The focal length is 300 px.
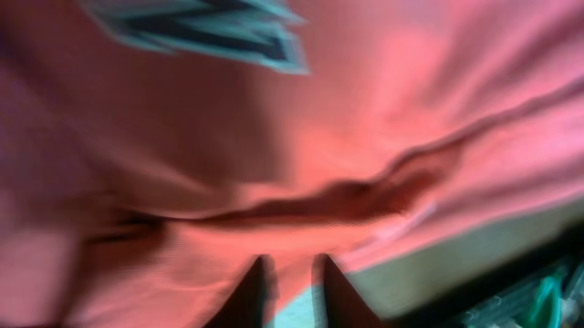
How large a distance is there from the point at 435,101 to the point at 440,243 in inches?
4.91

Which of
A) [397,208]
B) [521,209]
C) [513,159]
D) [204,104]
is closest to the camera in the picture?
[204,104]

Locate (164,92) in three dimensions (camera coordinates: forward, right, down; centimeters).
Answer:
(8.5, -3.7, -2.1)

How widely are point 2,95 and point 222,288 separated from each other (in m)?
0.096

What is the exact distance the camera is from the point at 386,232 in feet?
0.492

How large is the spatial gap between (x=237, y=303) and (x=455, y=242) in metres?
0.209

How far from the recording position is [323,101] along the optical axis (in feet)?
0.345

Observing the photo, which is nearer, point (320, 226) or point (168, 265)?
point (168, 265)

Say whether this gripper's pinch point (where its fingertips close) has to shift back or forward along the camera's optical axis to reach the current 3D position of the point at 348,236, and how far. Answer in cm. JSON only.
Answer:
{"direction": "forward", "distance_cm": 4.2}

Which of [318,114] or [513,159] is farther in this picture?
[513,159]

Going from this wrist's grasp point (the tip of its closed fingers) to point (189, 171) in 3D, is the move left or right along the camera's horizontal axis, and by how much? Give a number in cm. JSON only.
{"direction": "left", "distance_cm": 3.3}

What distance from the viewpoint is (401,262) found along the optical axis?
0.681 feet

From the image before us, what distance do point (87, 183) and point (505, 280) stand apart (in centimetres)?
32.2

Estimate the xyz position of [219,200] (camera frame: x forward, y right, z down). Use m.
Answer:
(0.106, -0.027, 0.013)

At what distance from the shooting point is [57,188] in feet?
0.272

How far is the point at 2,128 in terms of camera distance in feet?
0.242

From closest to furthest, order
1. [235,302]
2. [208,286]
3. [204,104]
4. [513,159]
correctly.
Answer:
[235,302] → [204,104] → [208,286] → [513,159]

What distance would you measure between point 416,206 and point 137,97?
131 millimetres

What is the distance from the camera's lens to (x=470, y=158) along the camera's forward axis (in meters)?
0.169

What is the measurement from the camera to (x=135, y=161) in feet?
0.293

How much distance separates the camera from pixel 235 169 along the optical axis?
103 mm

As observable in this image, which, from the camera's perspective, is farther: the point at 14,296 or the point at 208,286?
the point at 208,286

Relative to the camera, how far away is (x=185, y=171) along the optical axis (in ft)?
0.317

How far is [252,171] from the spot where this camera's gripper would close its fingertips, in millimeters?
35

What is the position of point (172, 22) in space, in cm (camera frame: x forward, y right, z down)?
(8.3, -3.5, -4.0)

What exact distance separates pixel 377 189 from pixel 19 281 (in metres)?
0.135

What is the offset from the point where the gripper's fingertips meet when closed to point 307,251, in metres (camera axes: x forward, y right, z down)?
(0.040, 0.007, 0.006)
